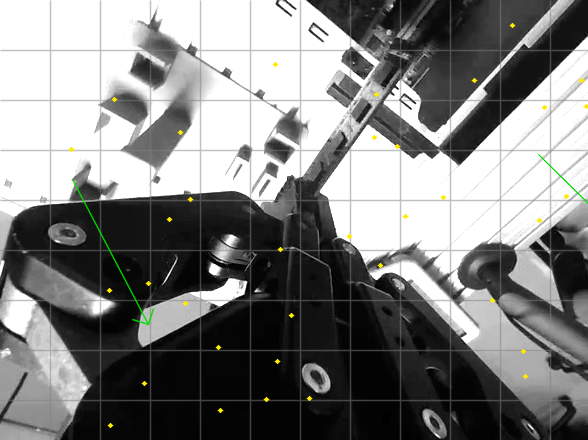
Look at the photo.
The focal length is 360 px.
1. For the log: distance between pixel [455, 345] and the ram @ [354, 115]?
~10 centimeters
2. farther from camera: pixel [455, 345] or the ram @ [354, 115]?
The ram @ [354, 115]
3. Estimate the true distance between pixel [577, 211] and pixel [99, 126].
~93 centimeters
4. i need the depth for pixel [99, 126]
~37 centimeters
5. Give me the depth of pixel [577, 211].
~79 centimeters
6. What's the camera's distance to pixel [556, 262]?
~77 centimeters
